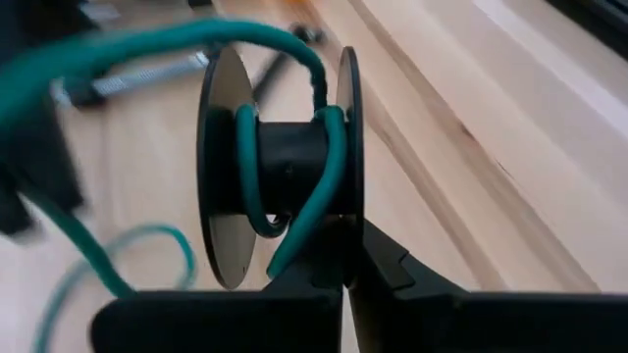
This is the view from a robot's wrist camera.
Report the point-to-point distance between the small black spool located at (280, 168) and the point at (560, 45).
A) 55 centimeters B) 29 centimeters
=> B) 29 centimeters
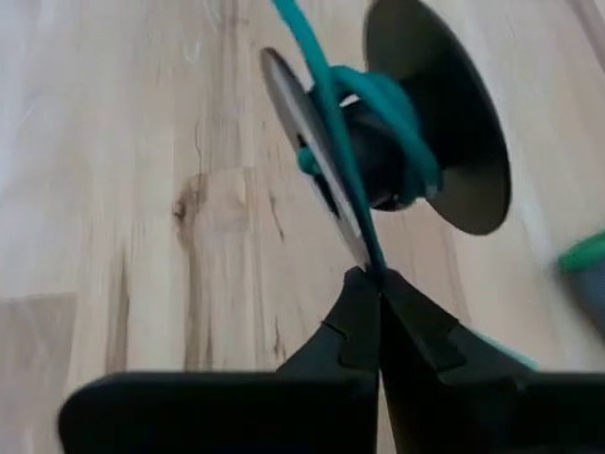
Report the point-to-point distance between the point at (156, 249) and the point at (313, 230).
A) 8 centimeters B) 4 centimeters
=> A) 8 centimeters
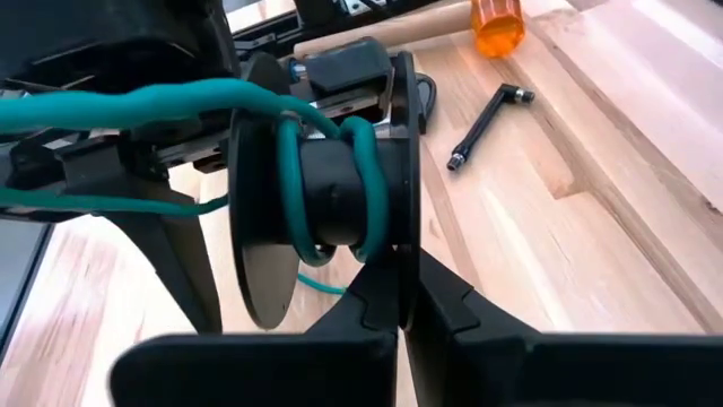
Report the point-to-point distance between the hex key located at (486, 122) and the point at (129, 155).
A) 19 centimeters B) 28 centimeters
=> B) 28 centimeters
